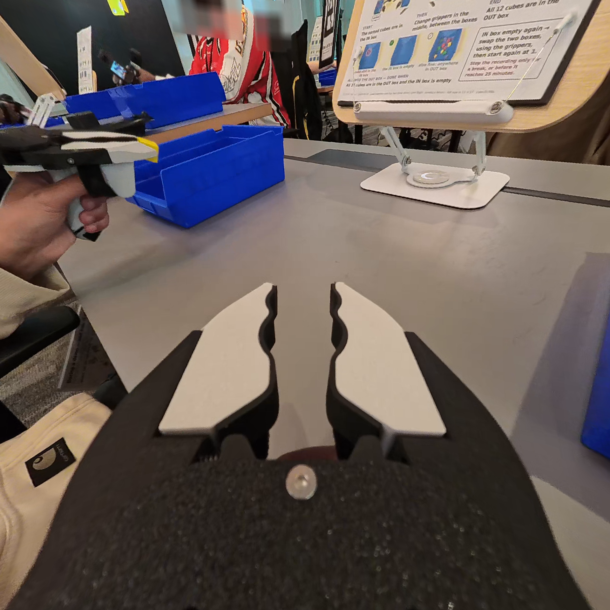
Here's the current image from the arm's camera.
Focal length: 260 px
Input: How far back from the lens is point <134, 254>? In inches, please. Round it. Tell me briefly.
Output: About 17 inches from the camera.
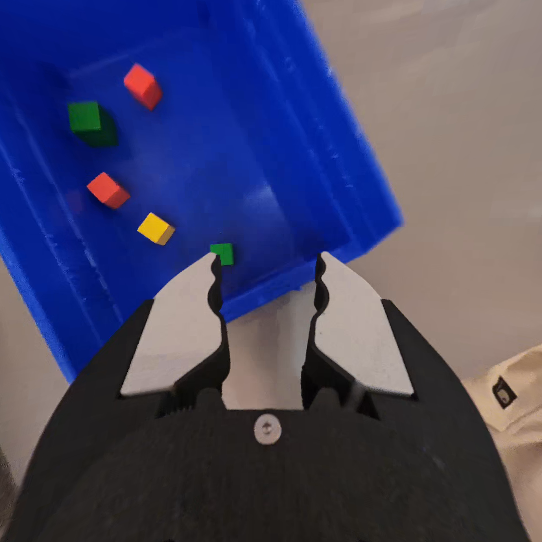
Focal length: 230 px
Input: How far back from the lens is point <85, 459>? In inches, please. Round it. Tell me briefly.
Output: About 2 inches from the camera.
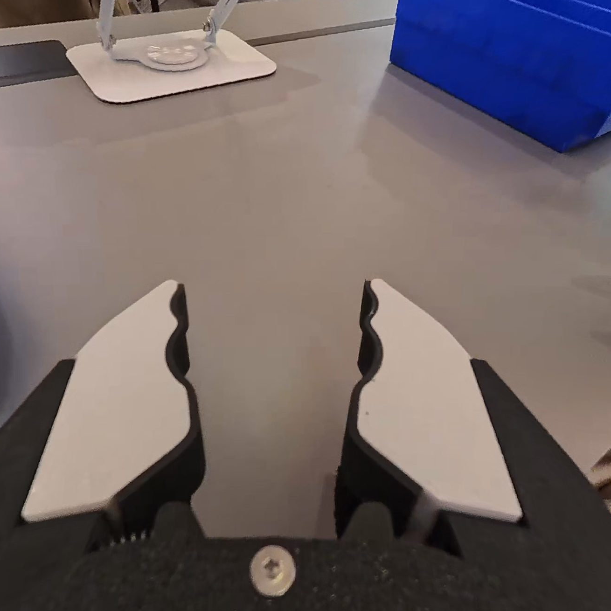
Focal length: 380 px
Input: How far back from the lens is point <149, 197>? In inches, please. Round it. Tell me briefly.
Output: About 12 inches from the camera.
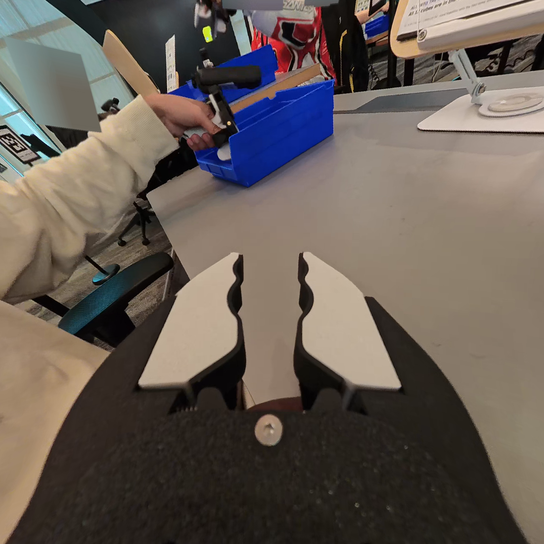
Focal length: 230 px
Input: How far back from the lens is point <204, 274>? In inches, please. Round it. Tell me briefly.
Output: About 4 inches from the camera.
